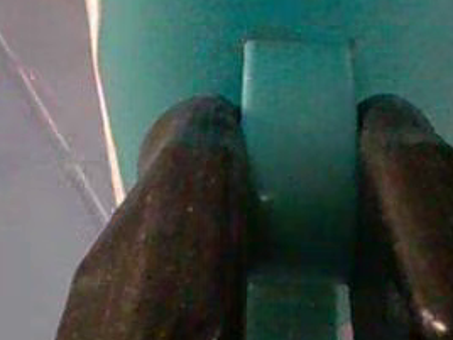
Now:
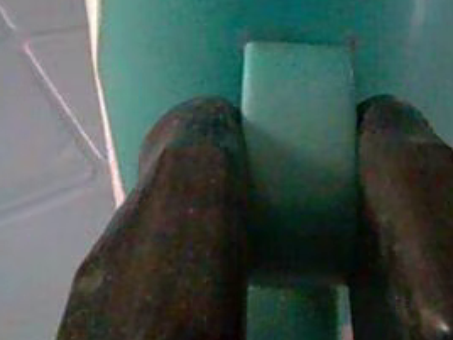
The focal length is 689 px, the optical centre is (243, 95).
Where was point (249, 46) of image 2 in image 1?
moved
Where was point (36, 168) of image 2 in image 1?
out of view
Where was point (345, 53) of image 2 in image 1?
moved
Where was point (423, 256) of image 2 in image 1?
on the gripper
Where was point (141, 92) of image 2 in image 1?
moved
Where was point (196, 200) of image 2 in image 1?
on the gripper
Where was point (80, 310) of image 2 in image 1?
on the gripper
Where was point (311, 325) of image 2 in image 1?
on the gripper
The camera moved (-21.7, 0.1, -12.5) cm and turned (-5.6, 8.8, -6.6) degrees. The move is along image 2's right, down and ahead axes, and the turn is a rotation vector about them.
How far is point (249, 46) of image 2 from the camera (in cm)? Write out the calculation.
In image 1: it moved, so can't triangulate
Depth ~ 9.8 cm
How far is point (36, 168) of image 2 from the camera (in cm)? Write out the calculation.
In image 1: out of view, so can't triangulate
Depth ~ 24.6 cm
